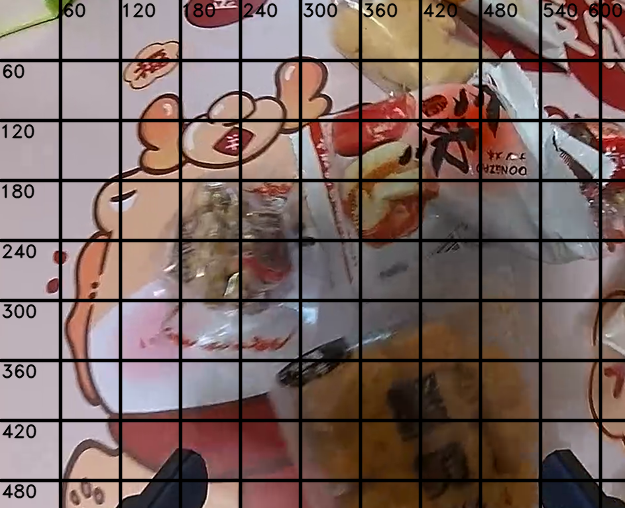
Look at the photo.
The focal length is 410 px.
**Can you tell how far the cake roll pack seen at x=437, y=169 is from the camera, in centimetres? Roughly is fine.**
The camera is 12 cm from the cake roll pack seen at x=437, y=169.

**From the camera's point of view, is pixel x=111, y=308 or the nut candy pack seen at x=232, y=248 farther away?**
Pixel x=111, y=308 lies farther out.

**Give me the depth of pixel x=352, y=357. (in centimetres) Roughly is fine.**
About 11 cm.

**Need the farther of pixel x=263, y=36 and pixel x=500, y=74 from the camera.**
Pixel x=263, y=36 is further.

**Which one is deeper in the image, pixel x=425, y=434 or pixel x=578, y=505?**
Pixel x=425, y=434 is the more distant one.

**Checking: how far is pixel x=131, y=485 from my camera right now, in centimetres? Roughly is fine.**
Close to 14 cm.

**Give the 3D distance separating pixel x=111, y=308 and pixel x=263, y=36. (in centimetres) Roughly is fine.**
The distance is about 16 cm.

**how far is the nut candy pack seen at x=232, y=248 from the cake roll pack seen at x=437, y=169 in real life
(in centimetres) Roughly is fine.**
Just about 7 cm.

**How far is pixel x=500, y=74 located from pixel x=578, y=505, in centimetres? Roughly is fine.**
~17 cm

